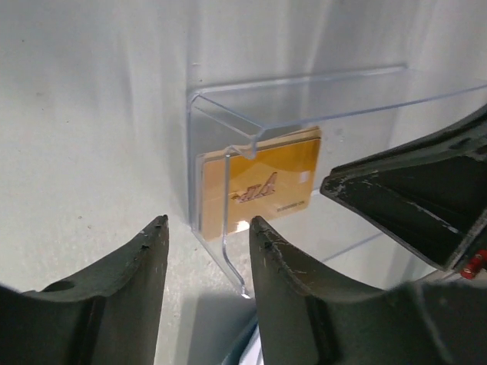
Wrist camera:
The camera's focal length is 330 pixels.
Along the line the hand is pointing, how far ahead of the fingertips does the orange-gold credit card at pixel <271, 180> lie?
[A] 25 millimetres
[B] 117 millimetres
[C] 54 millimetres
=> [C]
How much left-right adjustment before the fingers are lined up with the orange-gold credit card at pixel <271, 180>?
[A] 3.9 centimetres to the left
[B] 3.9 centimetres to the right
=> [B]
